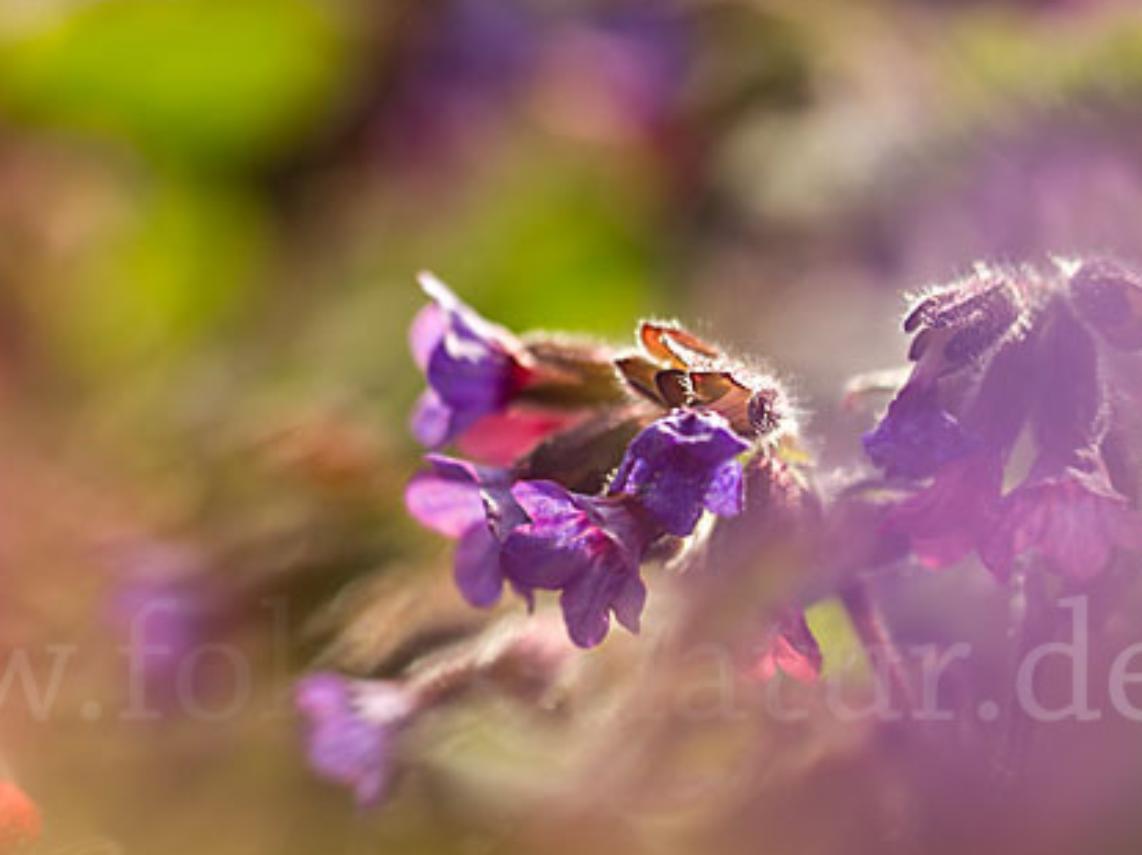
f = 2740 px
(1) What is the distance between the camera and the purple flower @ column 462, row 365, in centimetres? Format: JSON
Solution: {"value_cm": 22.8}
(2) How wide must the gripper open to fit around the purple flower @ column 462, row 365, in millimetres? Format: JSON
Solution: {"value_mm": 12}
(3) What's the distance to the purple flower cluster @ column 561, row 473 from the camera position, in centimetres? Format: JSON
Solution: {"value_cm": 21.5}
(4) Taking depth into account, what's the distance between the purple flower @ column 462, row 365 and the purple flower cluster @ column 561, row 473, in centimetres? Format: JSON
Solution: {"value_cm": 1.7}
